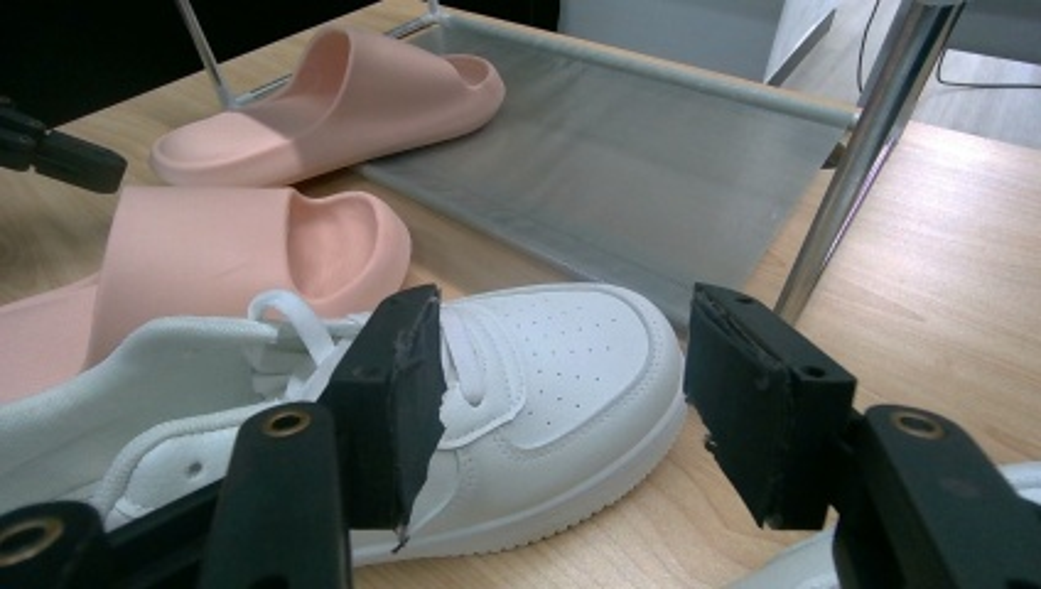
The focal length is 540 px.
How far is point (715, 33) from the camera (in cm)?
162.4
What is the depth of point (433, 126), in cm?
39.3
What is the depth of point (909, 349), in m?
0.263
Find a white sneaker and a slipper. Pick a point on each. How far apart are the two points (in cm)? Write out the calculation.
White sneaker: pixel (561, 403), depth ≈ 18.5 cm
Slipper: pixel (376, 99), depth ≈ 37.3 cm
Gap in the image plane ≈ 20.8 cm
Depth gap = 37.3 − 18.5 = 18.8 cm
Total distance = √(gap in the image plane² + depth gap²) = √(20.8² + 18.8²) = 28.0 cm
